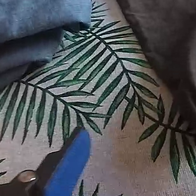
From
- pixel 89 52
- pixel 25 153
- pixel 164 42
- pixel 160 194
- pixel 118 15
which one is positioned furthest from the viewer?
pixel 118 15

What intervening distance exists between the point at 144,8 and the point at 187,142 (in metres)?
0.144

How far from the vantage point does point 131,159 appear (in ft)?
0.439

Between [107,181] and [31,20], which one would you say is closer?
[107,181]

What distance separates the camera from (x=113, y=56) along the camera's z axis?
0.623ft

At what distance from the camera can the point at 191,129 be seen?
0.440ft

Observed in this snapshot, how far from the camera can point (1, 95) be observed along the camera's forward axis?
0.646 feet

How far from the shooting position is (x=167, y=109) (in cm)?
14.7

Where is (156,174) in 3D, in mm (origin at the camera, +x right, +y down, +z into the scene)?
(32, 45, 124)

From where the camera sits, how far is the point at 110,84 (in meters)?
0.173

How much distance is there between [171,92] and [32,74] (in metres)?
0.122

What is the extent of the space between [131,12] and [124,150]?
0.138 metres

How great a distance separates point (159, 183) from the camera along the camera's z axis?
120 mm

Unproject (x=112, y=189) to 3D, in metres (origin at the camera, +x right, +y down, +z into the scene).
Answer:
(0.006, 0.053, 0.126)

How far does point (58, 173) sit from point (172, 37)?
0.475 feet

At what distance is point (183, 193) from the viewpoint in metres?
0.113

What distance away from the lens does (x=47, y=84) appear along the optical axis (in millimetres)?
190

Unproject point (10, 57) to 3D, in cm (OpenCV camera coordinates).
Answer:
(-7.6, -3.2, 18.3)

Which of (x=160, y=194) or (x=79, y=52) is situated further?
(x=79, y=52)

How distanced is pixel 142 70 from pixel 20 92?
4.15 inches

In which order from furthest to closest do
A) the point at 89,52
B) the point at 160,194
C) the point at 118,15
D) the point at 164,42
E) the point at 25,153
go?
the point at 118,15 > the point at 89,52 > the point at 164,42 > the point at 25,153 > the point at 160,194

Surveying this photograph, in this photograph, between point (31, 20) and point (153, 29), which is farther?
point (153, 29)
